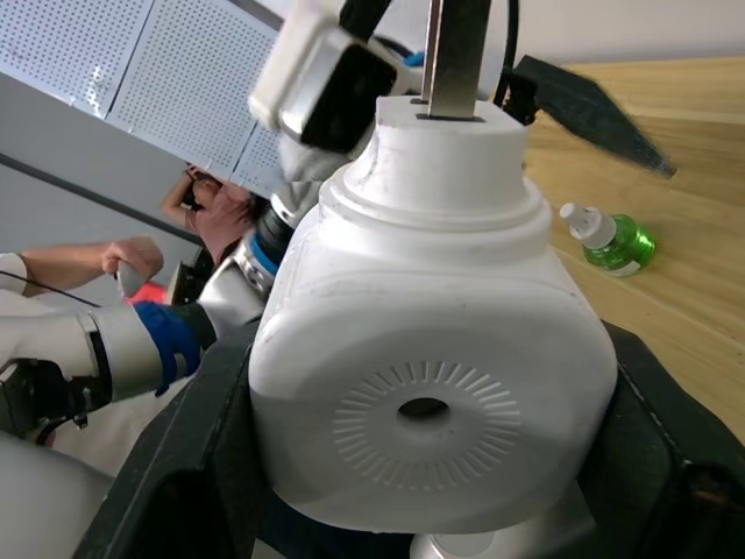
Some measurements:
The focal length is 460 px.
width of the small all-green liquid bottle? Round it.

4 cm

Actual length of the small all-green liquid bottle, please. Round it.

8 cm

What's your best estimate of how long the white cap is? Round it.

4 cm

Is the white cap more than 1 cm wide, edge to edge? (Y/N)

Y

